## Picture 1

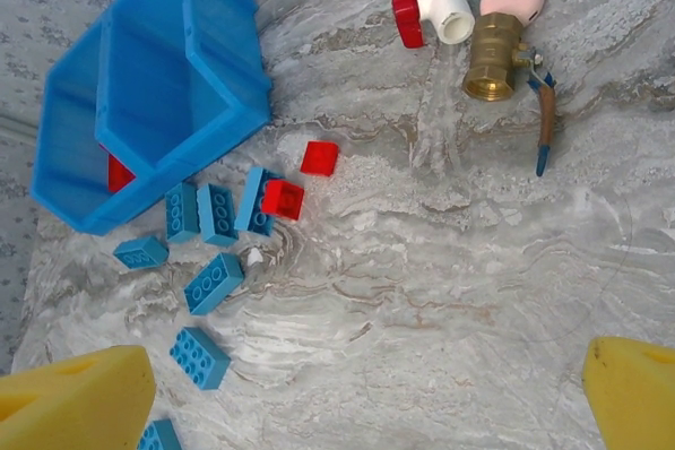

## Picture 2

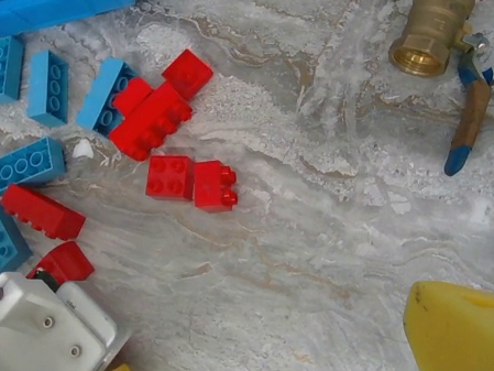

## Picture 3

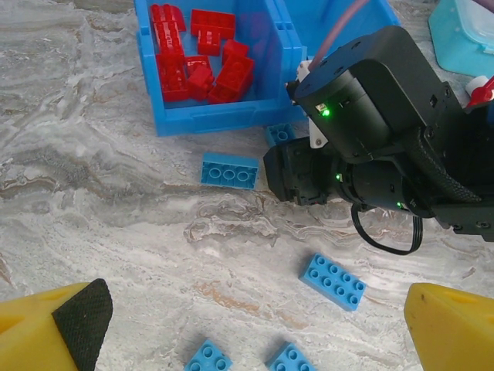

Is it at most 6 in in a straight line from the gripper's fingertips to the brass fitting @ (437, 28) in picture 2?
No.
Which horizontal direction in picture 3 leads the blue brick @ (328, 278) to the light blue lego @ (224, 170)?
left
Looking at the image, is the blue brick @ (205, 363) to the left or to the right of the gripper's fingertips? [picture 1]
left
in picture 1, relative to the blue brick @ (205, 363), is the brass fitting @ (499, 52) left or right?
right
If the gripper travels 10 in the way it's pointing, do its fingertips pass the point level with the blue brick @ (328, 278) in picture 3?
Yes.
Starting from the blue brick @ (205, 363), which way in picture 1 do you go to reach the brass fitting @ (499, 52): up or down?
up
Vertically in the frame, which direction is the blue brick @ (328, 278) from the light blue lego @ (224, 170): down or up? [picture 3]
down
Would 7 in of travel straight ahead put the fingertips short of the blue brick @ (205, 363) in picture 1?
Yes.
